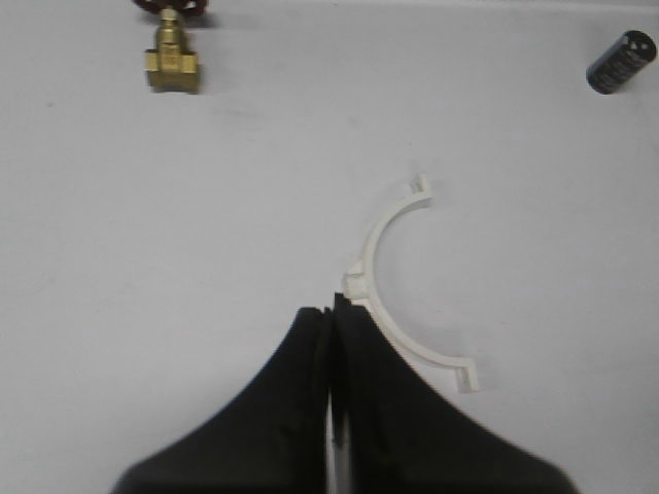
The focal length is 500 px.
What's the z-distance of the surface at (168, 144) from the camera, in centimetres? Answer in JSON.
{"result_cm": 35.8}

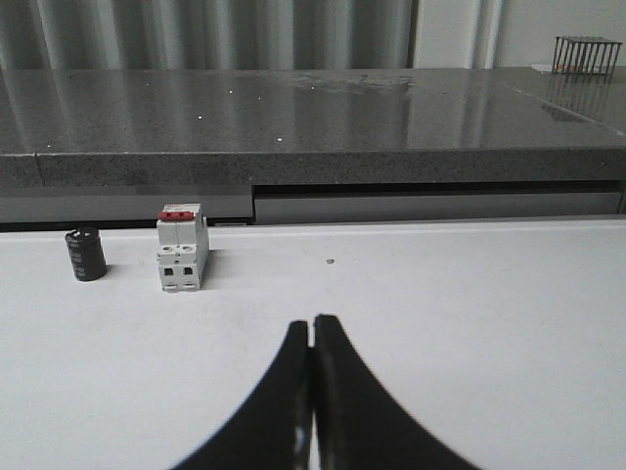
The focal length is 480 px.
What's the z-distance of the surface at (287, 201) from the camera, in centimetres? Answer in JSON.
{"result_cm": 58.6}

